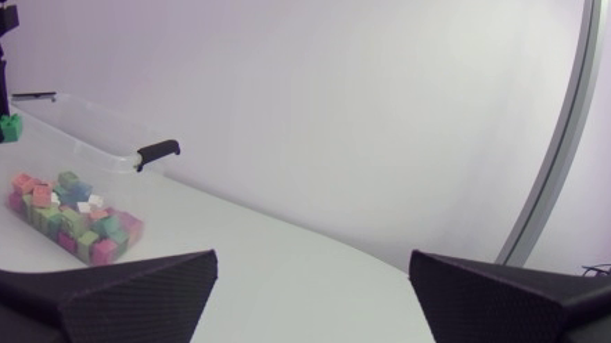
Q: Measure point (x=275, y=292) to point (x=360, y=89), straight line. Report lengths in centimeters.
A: 50.1 cm.
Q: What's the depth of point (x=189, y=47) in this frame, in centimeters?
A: 70.0 cm.
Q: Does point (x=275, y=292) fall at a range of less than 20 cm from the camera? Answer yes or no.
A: No.
